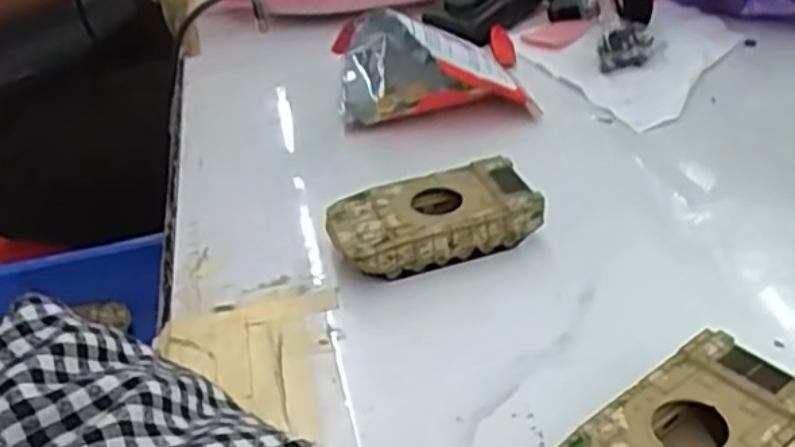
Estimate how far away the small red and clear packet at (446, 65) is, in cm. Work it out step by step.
Opposite edges: (341, 111), (532, 96)
Real span ≈ 11.5 cm
Apparent span = √((532 − 341)² + (111 − 96)²) = 192 px
Focal length ≈ 860 px
Depth = focal length × real span / apparent span = 860 × 11.5 / 192 = 51.5 cm
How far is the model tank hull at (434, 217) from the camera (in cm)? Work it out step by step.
Opposite edges: (334, 248), (542, 195)
Real span ≈ 10.3 cm
Apparent span = √((542 − 334)² + (248 − 195)²) = 215 px
Depth = focal length × real span / apparent span = 860 × 10.3 / 215 = 41.2 cm
